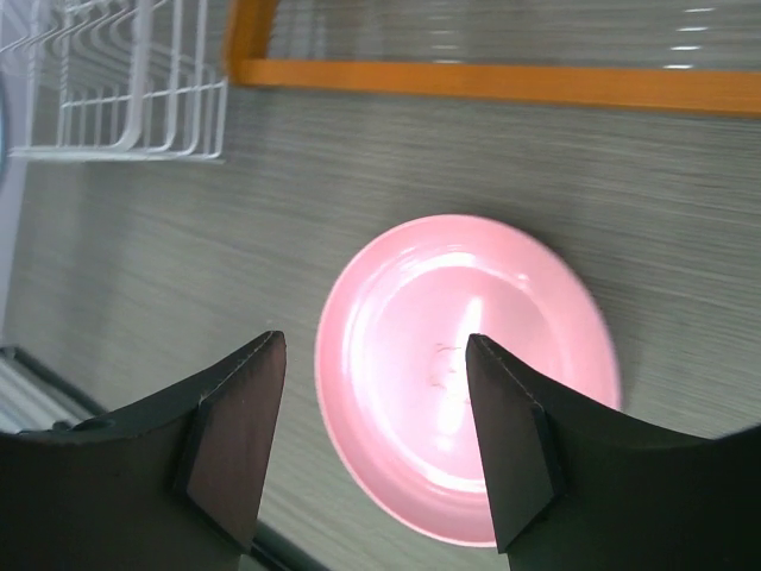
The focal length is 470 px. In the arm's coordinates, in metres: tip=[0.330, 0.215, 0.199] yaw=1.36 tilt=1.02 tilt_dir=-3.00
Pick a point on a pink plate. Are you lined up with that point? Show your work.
Pink plate: pixel (440, 280)
Going straight down, the gripper lands at: (505, 326)
Gap right in the image ≈ -0.042 m
Gap up in the image ≈ 0.030 m
Image right, in the arm's axes = (cos(yaw), sin(yaw)) = (cos(1.36), sin(1.36)) = (0.209, 0.978)
Image up, in the arm's axes = (-sin(yaw), cos(yaw)) = (-0.978, 0.209)
Move = gap right × image right + gap up × image up = -0.042 × (0.209, 0.978) + 0.030 × (-0.978, 0.209) = (-0.038, -0.035) m
New position = tip + move = (0.330, 0.215) + (-0.038, -0.035) = (0.292, 0.180) m
Length of the move = √((-0.038)² + (-0.035)²) = 0.052 m
Lined up (within 0.02 m)? 0.052 ≥ 0.02, so no
